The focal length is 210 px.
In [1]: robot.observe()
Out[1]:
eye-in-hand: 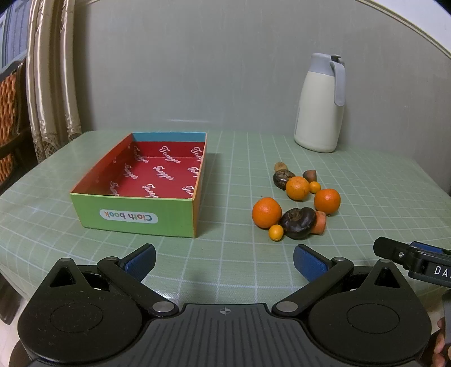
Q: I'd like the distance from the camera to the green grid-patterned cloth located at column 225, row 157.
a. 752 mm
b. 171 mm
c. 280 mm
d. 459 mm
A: d.
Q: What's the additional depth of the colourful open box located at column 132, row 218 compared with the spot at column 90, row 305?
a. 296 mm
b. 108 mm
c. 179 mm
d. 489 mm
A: c.
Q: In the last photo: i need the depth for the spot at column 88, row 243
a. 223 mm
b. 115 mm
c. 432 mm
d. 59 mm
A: a.
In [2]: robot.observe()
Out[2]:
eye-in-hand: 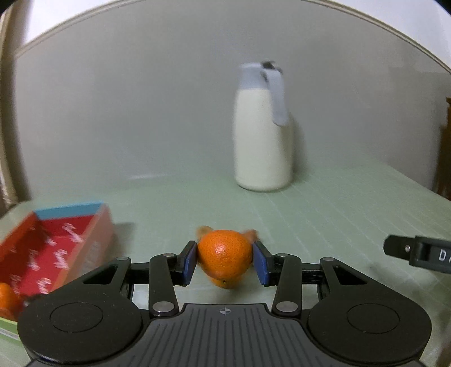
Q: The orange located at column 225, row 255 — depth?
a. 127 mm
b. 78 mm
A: a.
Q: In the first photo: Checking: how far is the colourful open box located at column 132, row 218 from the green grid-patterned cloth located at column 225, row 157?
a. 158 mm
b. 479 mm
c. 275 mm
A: c.
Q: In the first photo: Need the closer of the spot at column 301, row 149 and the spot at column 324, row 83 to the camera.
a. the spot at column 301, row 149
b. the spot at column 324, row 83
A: b.
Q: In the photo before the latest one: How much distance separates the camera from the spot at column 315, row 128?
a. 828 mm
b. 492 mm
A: b.
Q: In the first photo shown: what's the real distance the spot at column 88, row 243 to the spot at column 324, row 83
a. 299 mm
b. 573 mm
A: b.
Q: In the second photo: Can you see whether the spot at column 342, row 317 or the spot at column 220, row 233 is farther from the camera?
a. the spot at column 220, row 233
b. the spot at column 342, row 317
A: a.
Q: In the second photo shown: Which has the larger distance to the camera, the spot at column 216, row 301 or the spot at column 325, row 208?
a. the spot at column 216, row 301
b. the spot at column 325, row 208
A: b.
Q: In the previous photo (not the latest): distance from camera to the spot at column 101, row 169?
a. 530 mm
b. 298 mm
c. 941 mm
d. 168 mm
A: b.
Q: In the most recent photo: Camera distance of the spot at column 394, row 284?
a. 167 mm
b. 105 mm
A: a.
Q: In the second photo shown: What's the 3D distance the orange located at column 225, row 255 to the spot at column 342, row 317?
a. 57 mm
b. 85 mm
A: b.
